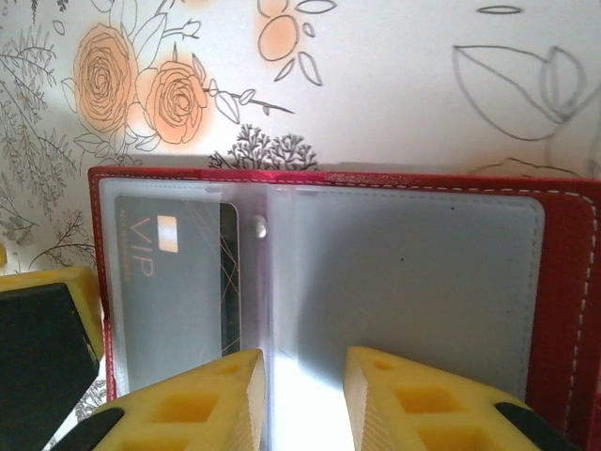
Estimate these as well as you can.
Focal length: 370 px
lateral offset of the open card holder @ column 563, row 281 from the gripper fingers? 48 mm to the right
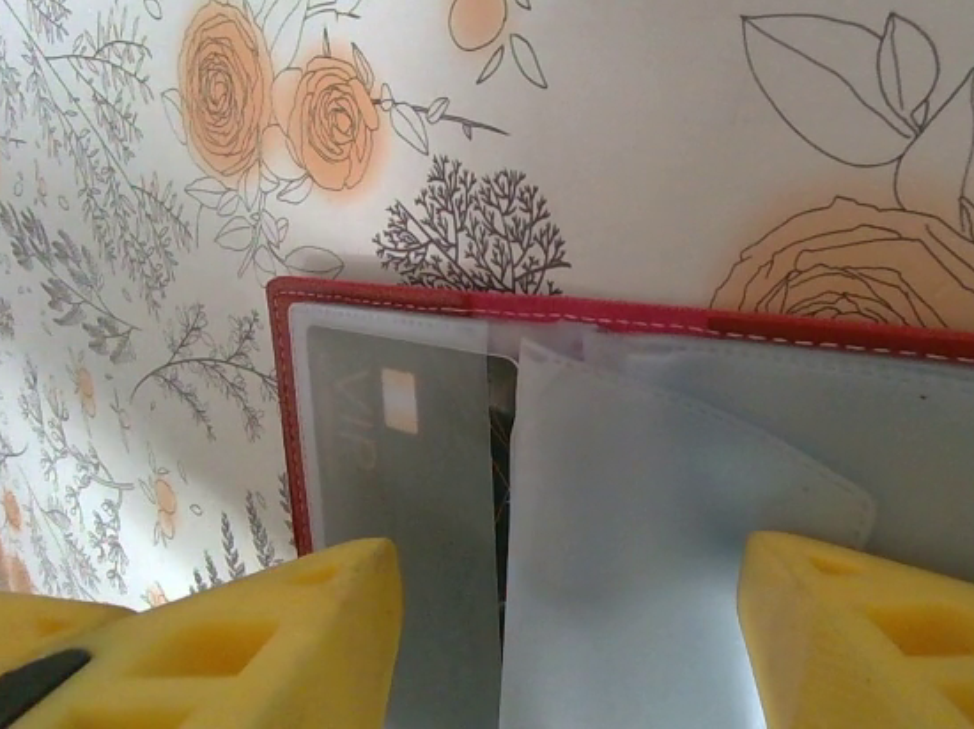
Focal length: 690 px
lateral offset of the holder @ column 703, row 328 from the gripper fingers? 18 mm to the right
